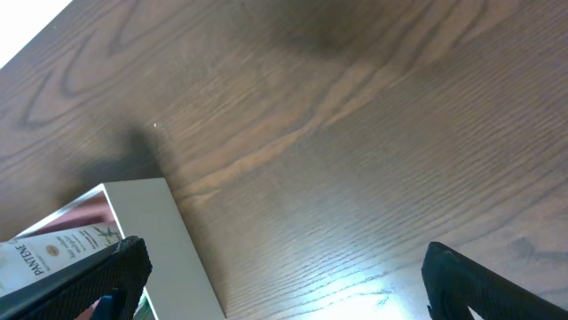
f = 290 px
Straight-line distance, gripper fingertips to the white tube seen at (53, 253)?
approx. 24.6 centimetres
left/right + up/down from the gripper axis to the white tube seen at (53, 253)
19.3 centimetres to the left, 10.2 centimetres down
